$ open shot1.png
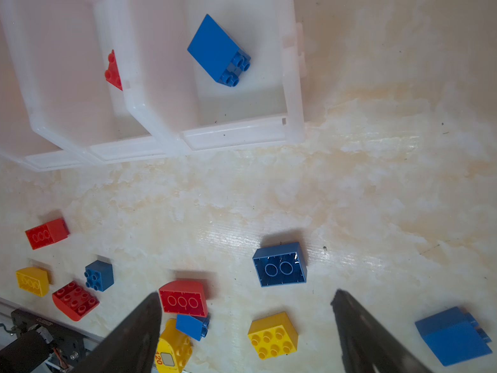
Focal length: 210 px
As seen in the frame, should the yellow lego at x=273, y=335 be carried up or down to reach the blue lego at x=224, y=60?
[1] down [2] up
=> [2]
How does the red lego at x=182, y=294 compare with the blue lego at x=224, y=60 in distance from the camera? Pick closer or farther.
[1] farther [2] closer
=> [1]
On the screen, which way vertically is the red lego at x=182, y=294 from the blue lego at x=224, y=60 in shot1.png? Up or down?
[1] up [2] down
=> [2]
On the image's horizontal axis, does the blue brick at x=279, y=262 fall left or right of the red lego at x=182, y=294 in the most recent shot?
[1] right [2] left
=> [1]
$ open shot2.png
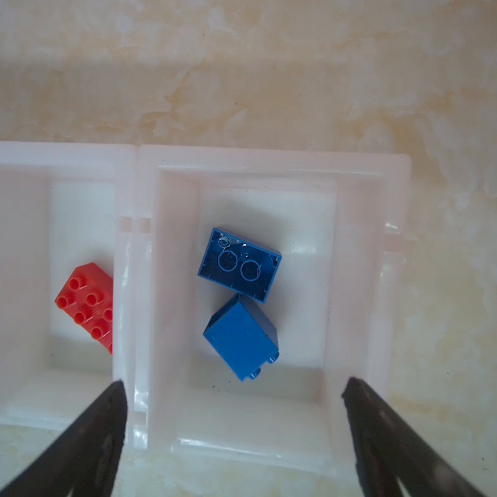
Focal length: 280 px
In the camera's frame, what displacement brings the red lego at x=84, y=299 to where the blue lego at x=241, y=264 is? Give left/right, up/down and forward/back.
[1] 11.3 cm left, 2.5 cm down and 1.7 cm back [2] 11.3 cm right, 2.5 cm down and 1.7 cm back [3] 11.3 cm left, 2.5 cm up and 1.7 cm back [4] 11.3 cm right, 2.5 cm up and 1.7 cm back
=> [4]
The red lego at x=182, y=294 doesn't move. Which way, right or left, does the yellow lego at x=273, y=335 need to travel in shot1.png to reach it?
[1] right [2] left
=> [2]
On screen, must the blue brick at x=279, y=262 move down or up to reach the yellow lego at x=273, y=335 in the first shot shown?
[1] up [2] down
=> [2]
